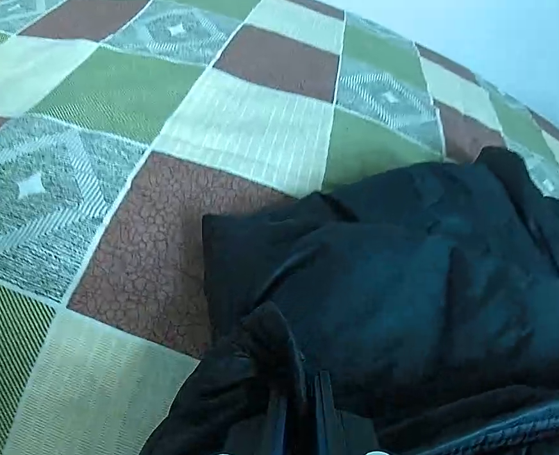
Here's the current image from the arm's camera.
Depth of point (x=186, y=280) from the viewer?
The camera is separated from point (x=186, y=280) by 172 mm.

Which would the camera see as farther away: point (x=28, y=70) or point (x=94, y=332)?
Of point (x=28, y=70) and point (x=94, y=332), the more distant from the viewpoint is point (x=28, y=70).

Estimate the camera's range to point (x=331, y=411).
The z-distance from the camera to point (x=331, y=411) is 90 mm.

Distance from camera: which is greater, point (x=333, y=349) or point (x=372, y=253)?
Of point (x=333, y=349) and point (x=372, y=253), the one sitting further away is point (x=372, y=253).

